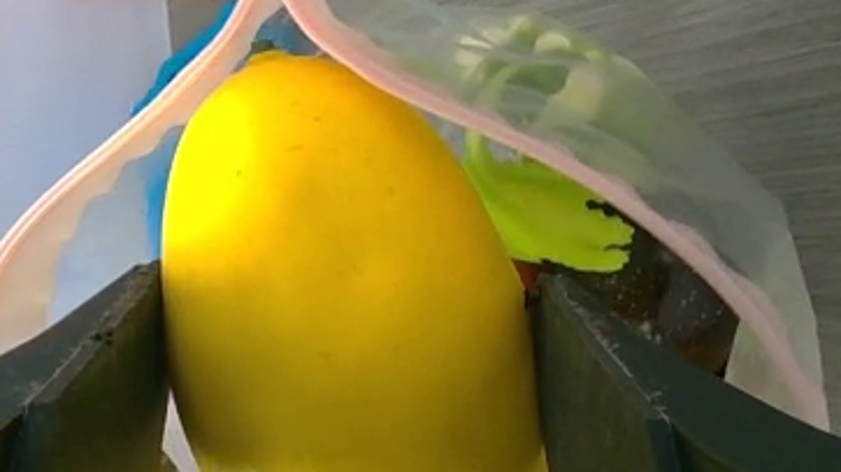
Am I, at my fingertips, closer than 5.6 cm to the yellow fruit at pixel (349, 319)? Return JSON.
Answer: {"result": true}
